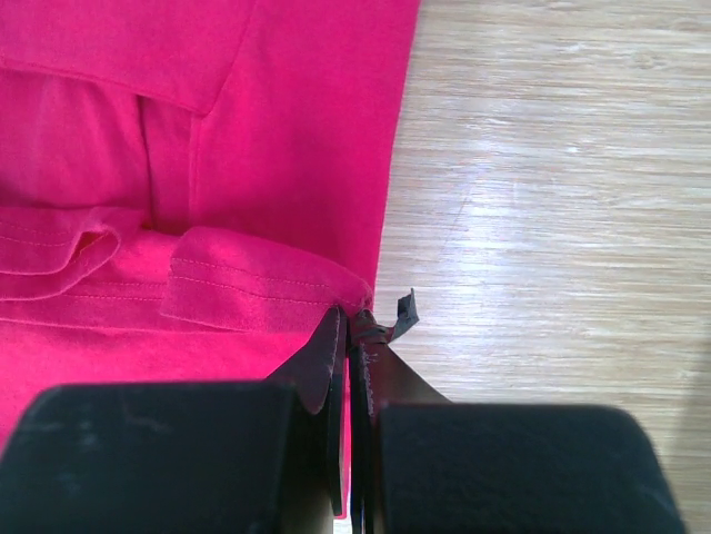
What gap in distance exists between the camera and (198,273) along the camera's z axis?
0.537ft

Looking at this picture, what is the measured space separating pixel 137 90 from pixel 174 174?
1.39 inches

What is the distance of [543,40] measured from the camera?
179 millimetres

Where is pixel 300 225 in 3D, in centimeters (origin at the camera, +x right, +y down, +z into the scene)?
(-2.5, -1.8, 19.2)

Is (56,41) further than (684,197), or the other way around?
(684,197)

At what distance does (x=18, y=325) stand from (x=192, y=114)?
0.121m

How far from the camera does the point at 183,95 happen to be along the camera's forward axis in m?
0.175

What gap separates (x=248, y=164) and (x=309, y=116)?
33 millimetres

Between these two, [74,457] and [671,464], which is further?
[671,464]

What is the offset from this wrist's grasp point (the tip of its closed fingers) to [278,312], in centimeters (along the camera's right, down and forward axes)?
(-2.6, -0.1, 0.9)

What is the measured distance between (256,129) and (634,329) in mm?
208

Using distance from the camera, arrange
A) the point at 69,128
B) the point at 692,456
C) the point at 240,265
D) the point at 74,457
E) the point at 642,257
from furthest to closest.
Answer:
the point at 692,456, the point at 642,257, the point at 69,128, the point at 240,265, the point at 74,457

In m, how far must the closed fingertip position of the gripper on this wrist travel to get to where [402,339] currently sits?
0.079

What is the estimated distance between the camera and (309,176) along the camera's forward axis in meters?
0.186

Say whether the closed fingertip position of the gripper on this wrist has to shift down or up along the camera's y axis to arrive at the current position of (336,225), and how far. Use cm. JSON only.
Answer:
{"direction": "up", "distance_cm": 3.6}

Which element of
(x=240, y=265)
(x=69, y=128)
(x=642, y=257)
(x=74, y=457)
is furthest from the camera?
(x=642, y=257)

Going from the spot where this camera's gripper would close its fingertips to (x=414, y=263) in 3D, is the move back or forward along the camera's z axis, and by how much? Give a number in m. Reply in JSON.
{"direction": "forward", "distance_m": 0.060}

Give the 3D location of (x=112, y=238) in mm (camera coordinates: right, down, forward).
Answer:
(-99, -11, 174)

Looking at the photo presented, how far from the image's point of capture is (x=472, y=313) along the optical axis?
0.713 feet

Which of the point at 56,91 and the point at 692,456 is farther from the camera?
the point at 692,456

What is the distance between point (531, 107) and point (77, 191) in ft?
0.660

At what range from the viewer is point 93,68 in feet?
0.558

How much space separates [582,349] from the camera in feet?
0.734

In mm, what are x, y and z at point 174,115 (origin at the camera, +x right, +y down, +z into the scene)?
(-76, -63, 181)

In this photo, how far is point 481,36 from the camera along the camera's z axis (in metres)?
0.179

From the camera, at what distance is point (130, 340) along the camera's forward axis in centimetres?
19.4

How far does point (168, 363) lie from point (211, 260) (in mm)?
68
